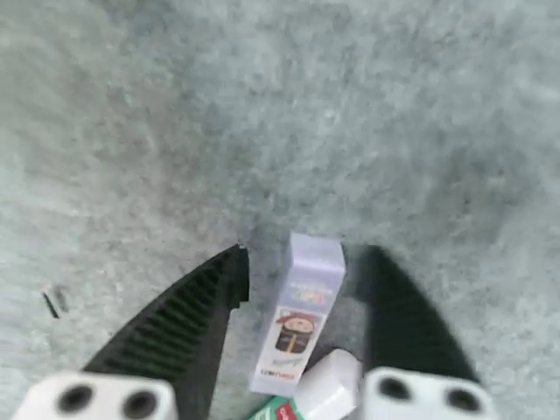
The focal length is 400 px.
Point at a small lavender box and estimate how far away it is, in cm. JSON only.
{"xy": [313, 270], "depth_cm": 11.2}
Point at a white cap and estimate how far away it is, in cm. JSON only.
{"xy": [327, 388], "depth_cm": 13.8}
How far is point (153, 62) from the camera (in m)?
0.095
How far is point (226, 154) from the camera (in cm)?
10.6
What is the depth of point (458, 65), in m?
0.093
